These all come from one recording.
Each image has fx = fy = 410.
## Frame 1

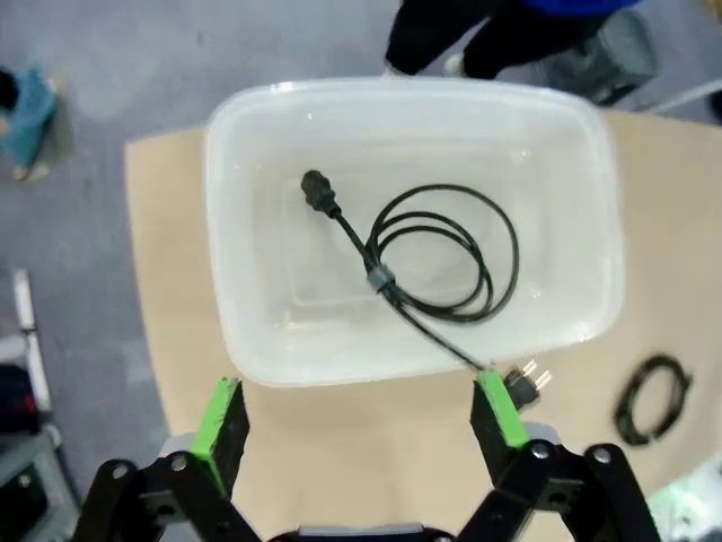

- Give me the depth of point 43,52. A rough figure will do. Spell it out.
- one hundred seven centimetres
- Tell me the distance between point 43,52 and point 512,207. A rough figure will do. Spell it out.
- one hundred seventy-five centimetres
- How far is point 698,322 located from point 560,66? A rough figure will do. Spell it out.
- one hundred twenty-two centimetres
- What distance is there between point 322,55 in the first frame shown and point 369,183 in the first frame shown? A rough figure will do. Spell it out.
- one hundred eight centimetres
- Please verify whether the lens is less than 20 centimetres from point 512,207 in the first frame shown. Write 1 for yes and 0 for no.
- 0
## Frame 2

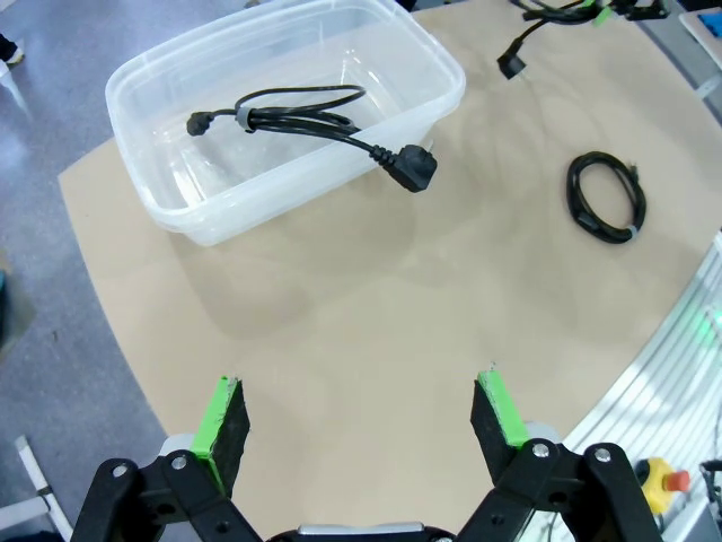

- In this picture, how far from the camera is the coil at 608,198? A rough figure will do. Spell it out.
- fifty centimetres
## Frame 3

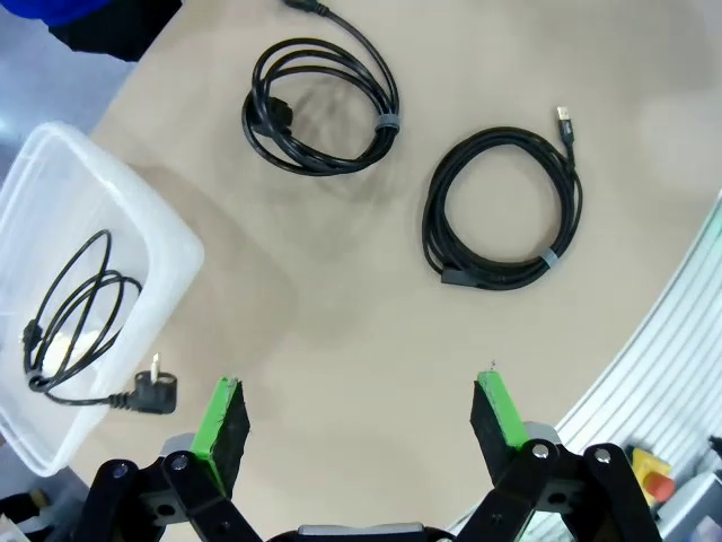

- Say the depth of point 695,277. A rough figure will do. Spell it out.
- forty-seven centimetres
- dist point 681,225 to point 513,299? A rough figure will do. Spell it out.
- twenty-one centimetres
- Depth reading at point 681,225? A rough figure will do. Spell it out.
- thirty-three centimetres
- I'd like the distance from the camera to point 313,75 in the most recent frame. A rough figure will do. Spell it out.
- thirty-five centimetres
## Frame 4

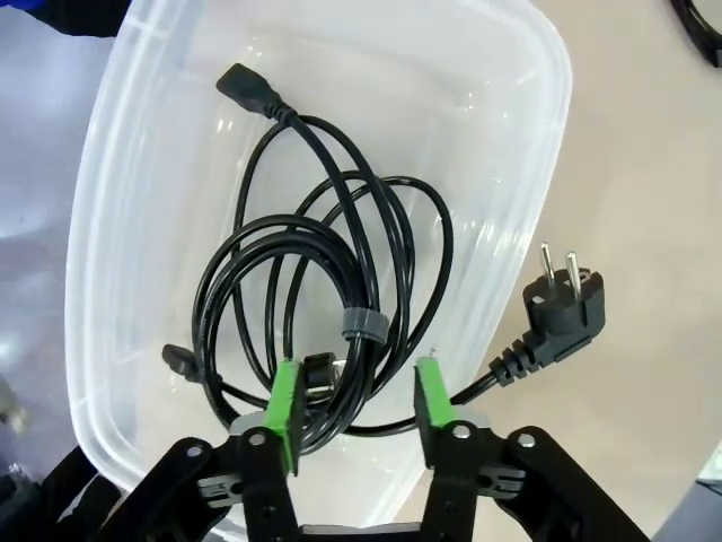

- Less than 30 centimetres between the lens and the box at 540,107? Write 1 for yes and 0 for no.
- 1
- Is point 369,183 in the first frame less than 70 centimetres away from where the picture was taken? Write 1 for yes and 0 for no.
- 1
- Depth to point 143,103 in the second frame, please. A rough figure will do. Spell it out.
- thirty-seven centimetres
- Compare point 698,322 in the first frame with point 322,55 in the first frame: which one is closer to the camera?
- point 698,322 in the first frame
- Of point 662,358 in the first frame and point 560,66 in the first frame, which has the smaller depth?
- point 662,358 in the first frame
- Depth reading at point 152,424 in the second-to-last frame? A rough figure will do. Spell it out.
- forty-one centimetres
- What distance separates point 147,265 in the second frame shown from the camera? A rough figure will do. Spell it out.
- thirty-nine centimetres
